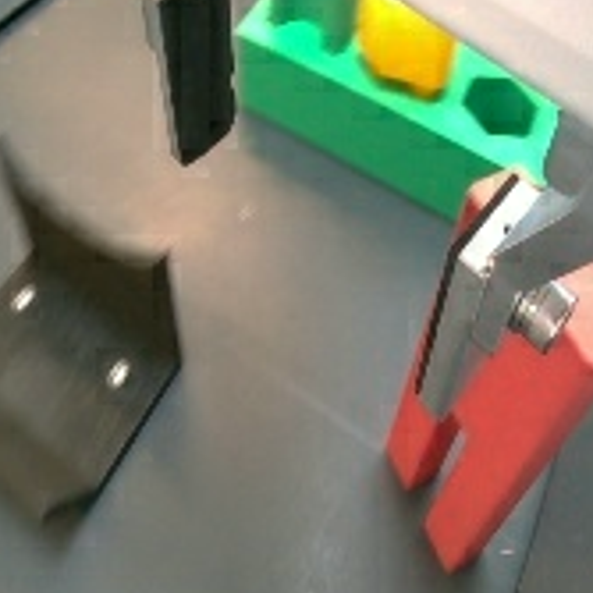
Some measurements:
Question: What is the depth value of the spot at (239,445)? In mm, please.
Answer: Around 310 mm.

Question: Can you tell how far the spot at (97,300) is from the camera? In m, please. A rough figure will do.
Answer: Depth: 0.34 m.

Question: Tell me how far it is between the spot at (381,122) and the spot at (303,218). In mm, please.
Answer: ~72 mm

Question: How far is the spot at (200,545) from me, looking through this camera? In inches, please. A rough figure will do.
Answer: Roughly 11 in.

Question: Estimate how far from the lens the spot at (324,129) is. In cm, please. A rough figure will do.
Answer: About 42 cm from the camera.

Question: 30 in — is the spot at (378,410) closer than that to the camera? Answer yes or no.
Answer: yes

